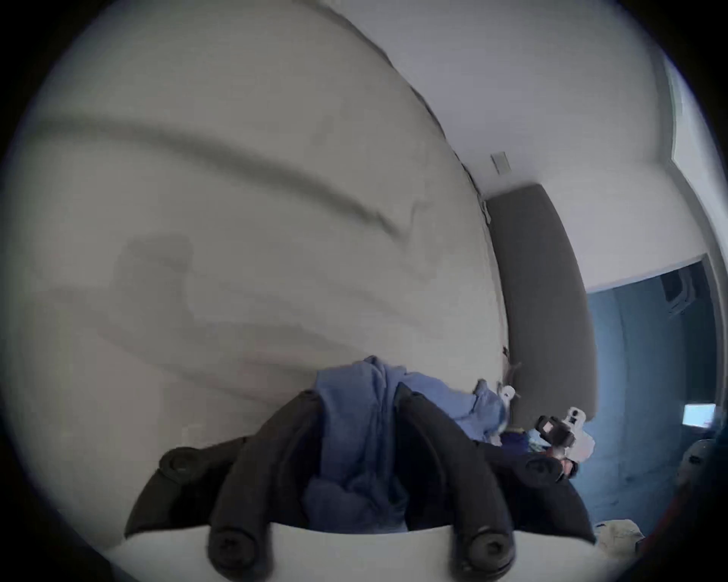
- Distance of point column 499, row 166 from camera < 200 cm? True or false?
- True.
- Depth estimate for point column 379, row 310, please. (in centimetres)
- ~23.3 cm.
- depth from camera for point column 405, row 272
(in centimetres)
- ~28.9 cm.
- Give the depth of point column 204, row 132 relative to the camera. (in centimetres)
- ~10.8 cm.
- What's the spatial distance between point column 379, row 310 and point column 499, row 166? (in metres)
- ~1.499 m.
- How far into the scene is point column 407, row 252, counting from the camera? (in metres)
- ~0.305 m.
